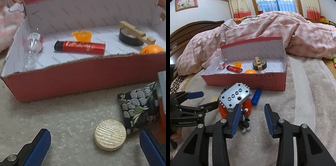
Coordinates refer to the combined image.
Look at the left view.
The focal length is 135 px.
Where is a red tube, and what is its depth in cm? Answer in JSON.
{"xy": [79, 48], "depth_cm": 19.9}
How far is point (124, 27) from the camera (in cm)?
21.7
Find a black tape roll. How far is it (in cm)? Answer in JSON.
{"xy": [130, 38], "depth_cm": 20.9}
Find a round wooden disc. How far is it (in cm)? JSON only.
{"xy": [110, 135], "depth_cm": 12.3}
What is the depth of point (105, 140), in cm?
12.0
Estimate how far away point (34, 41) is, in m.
0.188
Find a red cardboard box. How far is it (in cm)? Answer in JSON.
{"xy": [102, 78], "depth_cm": 14.9}
